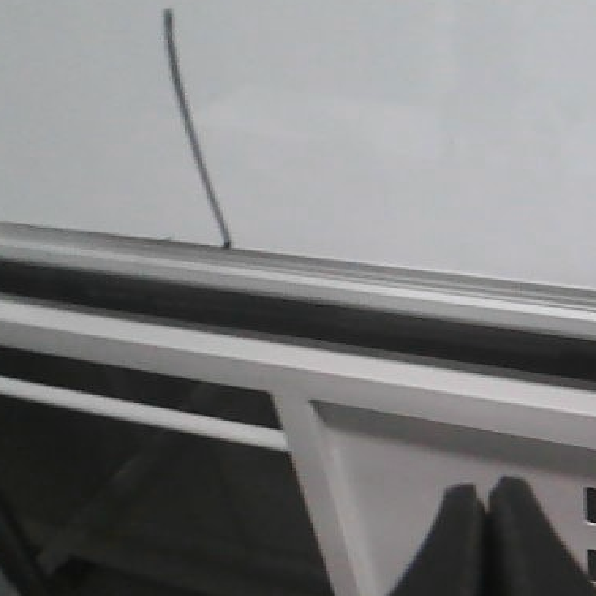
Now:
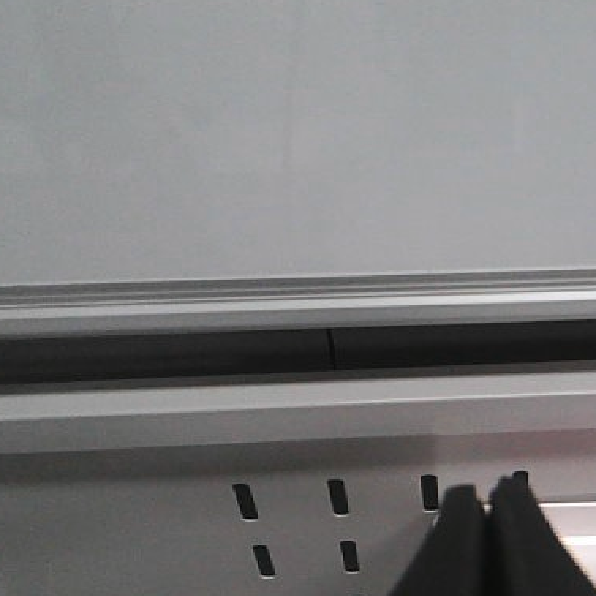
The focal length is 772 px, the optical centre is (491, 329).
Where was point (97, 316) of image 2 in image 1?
[510, 312]
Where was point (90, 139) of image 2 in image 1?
[547, 153]
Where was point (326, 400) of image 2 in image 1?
out of view
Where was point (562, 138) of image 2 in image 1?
out of view
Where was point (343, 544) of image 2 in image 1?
out of view
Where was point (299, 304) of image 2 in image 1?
out of view
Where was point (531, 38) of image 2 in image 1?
out of view
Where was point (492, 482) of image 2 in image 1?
out of view
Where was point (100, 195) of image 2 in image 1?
[541, 203]
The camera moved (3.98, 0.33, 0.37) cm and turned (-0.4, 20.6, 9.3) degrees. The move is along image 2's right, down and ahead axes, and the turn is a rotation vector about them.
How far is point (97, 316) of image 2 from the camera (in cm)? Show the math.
In image 1: (510, 312)
Lens distortion: small
Corrected for the turn = (510, 312) rotated by (0.4, -20.6, -9.3) degrees = (220, 326)
Disparity in x = 220 - 97 = 123 px
Pixels from centre = 220 - 491 = -271 px
Depth = (focal length × move right - pixels from centre × move ahead) / disparity = (772 × 3.98 - (-271) × 0.37) / 123 = (3072.56 - (-100.27)) / 123 = 3172.83 / 123 = 25.8 cm
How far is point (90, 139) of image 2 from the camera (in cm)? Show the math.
In image 1: (547, 153)
Lens distortion: small
Corrected for the turn = (547, 153) rotated by (0.4, -20.6, -9.3) degrees = (232, 155)
Disparity in x = 232 - 90 = 142 px
Pixels from centre = 232 - 491 = -259 px
Depth = (focal length × move right - pixels from centre × move ahead) / disparity = (772 × 3.98 - (-259) × 0.37) / 142 = (3072.56 - (-95.83)) / 142 = 3168.39 / 142 = 22.3 cm
